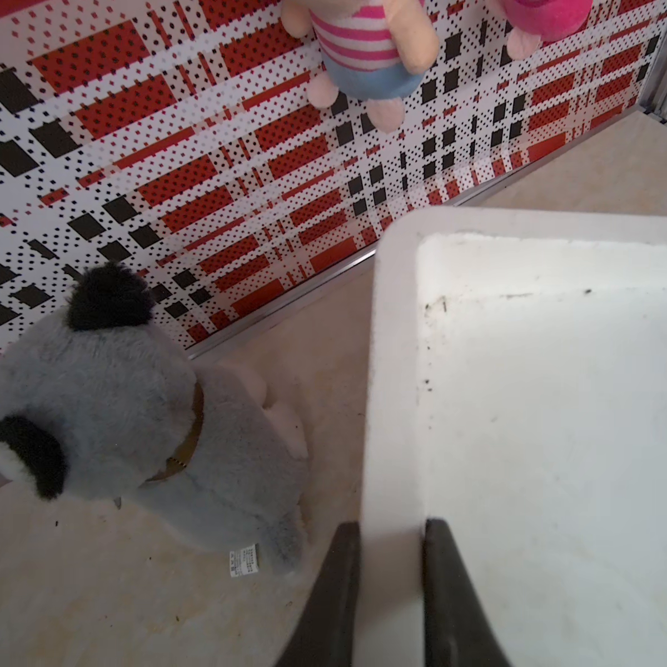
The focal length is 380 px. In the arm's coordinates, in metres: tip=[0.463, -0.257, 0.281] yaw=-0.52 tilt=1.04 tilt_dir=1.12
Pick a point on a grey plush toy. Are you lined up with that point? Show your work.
Grey plush toy: pixel (125, 416)
Spot straight below the gripper: (388, 541)
Error right in the picture: about -0.166 m
Error up in the picture: about 0.070 m
Picture right, in the arm's axes = (cos(yaw), sin(yaw)) = (cos(-0.52), sin(-0.52)) = (0.868, -0.497)
Picture up, in the arm's axes = (-sin(yaw), cos(yaw)) = (0.497, 0.868)
Move = error right * picture right + error up * picture up = -0.166 * (0.868, -0.497) + 0.070 * (0.497, 0.868) = (-0.109, 0.143) m
Target = tip + move = (0.463, -0.257) + (-0.109, 0.143) = (0.354, -0.114) m
Length of the move = sqrt((-0.109)^2 + 0.143^2) = 0.180 m
Lined up (within 0.02 m)? 0.180 >= 0.02, so no
